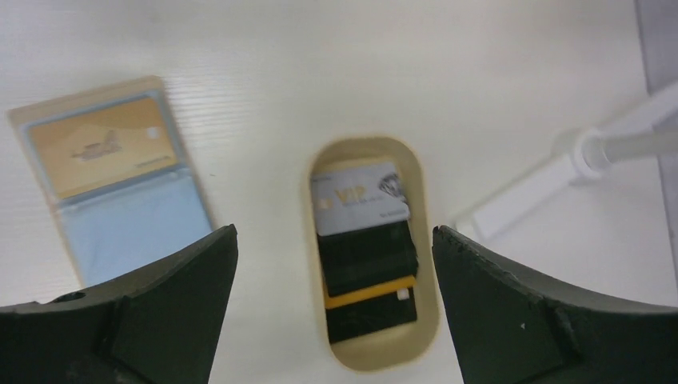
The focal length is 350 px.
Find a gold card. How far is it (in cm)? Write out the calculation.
Location: (100, 147)
Edges: (92, 111), (113, 182)
Size in pixels = √((113 − 92)² + (182 − 111)²) = 74 px
Real size ≈ 5.5 cm
Distance from the camera = focal length × real size ÷ size in pixels = 350 × 5.5 ÷ 74 = 26.0 cm
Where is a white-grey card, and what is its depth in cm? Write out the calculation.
Location: (359, 194)
Edges: (313, 206), (402, 190)
Size in pixels = √((402 − 313)² + (206 − 190)²) = 90 px
Real size ≈ 8.3 cm
Distance from the camera = focal length × real size ÷ size in pixels = 350 × 8.3 ÷ 90 = 32.3 cm
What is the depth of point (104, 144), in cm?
25.7
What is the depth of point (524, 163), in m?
0.372
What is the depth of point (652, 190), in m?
0.424
